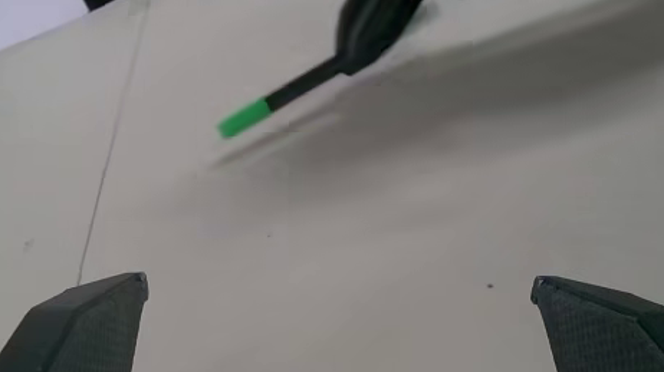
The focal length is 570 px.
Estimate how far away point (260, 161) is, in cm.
33.1
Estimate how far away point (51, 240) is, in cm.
37.0
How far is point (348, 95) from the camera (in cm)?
33.7
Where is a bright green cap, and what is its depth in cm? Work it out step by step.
Position in the image: (255, 111)
Edges: (220, 133), (267, 105)
Span in the image = sqrt((267 - 220)**2 + (133 - 105)**2) = 55 px
True span ~ 3.5 cm
Distance = focal length * true span / span in the image = 570 * 3.5 / 55 = 36.3 cm
